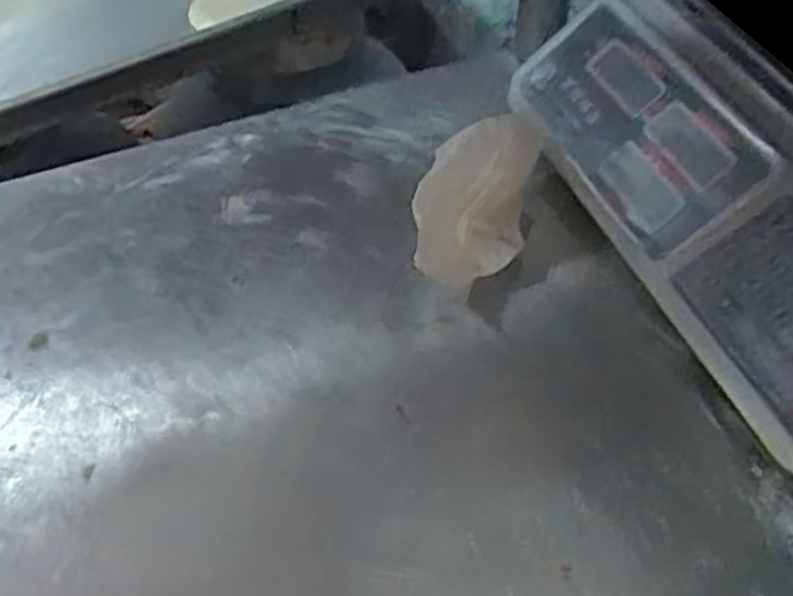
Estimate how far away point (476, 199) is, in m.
0.50
